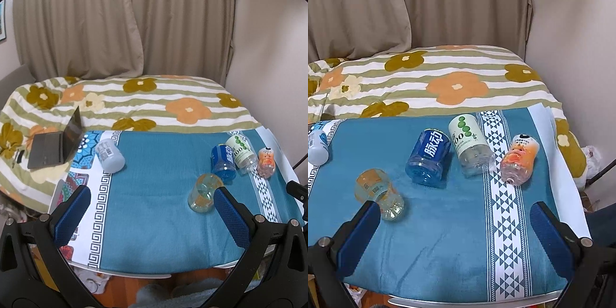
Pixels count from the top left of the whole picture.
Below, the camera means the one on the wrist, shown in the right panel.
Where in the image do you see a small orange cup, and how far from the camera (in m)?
[520,159], 0.291 m

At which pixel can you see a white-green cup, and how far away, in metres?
(469, 143), 0.308 metres

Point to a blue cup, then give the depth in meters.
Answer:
[430, 155], 0.292 meters

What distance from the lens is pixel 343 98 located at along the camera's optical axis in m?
0.84

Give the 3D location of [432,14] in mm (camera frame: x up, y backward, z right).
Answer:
(1025, -1037, -205)

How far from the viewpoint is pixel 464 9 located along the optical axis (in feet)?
3.32

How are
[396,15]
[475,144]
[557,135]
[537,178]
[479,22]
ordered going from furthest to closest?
[479,22] → [396,15] → [557,135] → [537,178] → [475,144]

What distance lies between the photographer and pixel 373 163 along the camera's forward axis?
0.35m

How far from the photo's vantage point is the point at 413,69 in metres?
0.93

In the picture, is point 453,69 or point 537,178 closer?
point 537,178

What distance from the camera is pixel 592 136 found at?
68.9cm

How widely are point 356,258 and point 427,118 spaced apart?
1.283ft

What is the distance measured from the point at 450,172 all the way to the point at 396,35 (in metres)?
1.26

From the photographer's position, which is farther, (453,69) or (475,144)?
(453,69)

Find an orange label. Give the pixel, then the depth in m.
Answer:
(378, 193), 0.237 m

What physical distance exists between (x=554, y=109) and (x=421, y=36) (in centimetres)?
112.6

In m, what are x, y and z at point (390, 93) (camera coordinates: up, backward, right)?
(0.302, -0.817, -0.354)

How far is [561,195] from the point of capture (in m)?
0.26

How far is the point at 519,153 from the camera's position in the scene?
299mm

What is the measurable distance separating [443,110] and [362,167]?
45.1cm

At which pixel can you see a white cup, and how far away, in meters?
(317, 146), 0.315 meters

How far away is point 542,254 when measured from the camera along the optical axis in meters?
0.24
